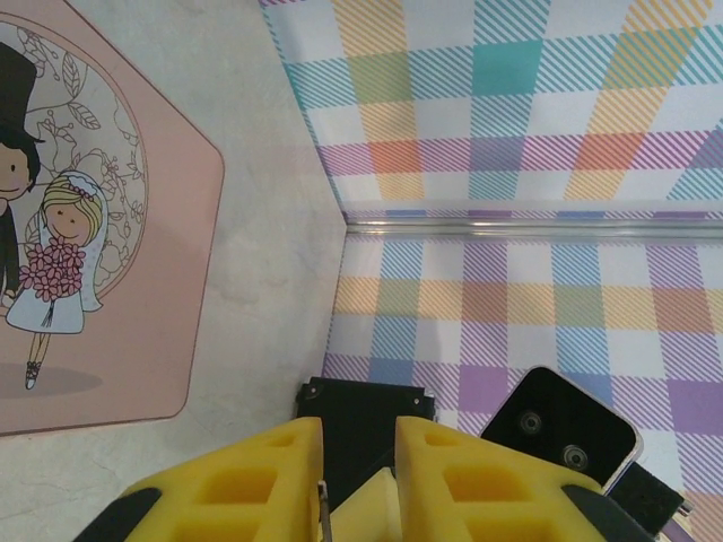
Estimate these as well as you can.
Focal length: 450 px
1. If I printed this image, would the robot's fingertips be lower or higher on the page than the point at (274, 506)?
Higher.
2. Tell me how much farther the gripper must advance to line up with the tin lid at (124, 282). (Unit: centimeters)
12.8 cm.
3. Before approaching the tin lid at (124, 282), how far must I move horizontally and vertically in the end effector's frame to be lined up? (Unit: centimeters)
11.5 cm left and 2.9 cm down.
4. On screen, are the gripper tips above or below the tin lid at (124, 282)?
Below.
